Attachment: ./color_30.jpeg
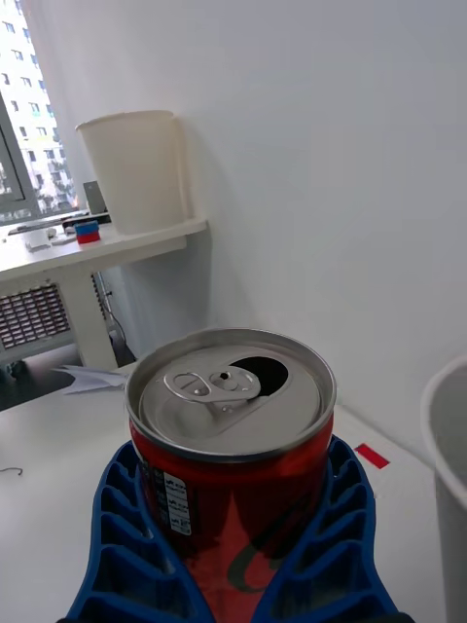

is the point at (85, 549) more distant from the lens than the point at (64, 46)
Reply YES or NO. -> NO
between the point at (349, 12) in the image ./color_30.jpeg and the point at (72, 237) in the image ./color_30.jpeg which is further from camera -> The more distant is the point at (72, 237) in the image ./color_30.jpeg.
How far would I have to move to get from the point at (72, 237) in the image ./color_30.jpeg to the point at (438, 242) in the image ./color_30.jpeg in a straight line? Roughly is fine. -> Straight line: 33 inches.
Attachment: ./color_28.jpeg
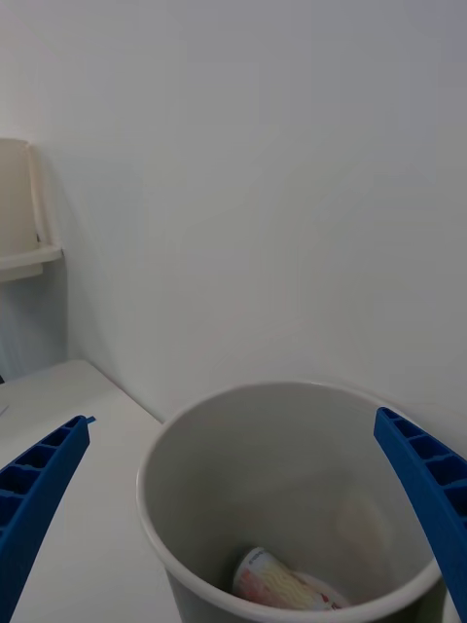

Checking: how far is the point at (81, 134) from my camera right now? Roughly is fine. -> Close to 25 inches.
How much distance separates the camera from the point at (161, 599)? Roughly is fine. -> About 16 inches.
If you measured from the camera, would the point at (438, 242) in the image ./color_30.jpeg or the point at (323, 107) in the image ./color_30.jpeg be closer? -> The point at (438, 242) in the image ./color_30.jpeg is closer.
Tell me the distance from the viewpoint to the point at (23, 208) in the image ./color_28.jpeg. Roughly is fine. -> Estimated at 33 inches.
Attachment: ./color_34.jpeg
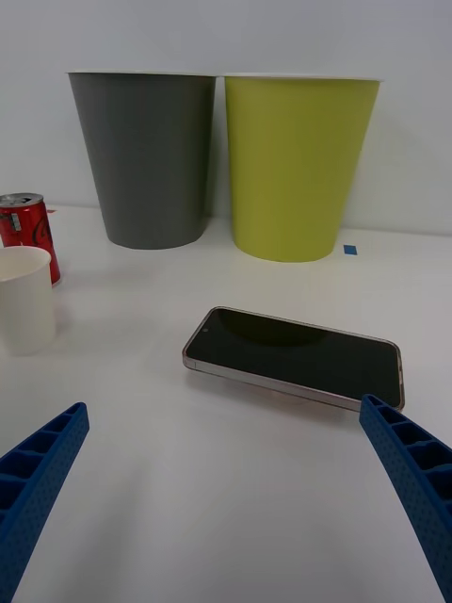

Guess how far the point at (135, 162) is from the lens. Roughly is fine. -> It's about 19 inches away.
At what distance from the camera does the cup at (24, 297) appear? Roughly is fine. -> 12 inches from the camera.
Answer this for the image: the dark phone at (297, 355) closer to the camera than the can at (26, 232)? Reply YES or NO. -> YES
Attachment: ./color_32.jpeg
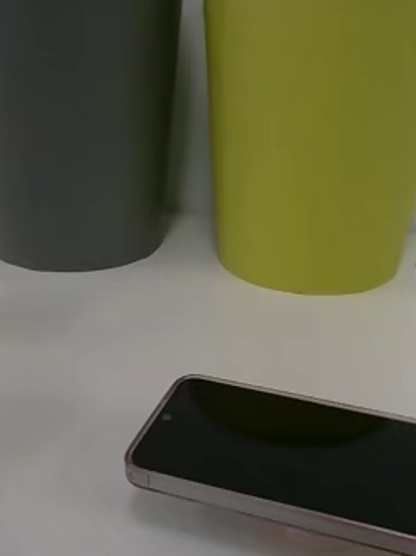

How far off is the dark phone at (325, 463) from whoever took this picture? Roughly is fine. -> Somewhere near 11 inches.
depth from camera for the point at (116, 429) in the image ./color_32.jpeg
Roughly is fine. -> 14 inches from the camera.
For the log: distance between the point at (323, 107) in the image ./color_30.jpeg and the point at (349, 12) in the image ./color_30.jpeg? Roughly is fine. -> roughly 4 inches
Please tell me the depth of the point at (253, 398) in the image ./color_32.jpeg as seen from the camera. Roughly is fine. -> Somewhere near 13 inches.
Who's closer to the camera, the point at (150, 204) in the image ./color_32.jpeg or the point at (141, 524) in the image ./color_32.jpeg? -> The point at (141, 524) in the image ./color_32.jpeg, it seems.
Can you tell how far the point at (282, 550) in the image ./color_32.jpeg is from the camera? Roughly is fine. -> Close to 11 inches.
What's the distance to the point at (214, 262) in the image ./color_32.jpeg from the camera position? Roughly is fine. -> Depth: 23 inches.
